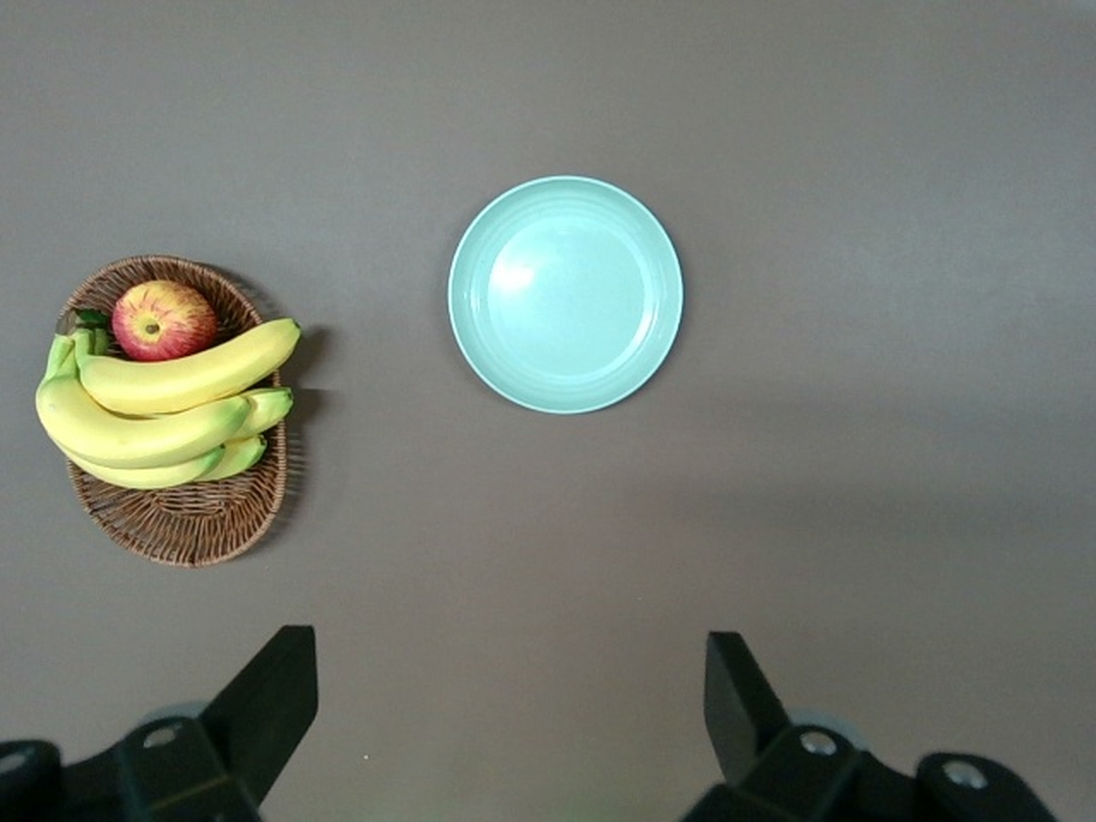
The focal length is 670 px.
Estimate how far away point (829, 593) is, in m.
0.617
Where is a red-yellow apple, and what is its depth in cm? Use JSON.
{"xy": [161, 321], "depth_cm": 53.1}
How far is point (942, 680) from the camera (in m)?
0.626
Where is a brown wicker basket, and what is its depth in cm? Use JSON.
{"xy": [196, 523], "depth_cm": 62.0}
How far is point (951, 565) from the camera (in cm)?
60.8
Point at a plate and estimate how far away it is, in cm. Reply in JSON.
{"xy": [565, 278], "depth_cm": 57.4}
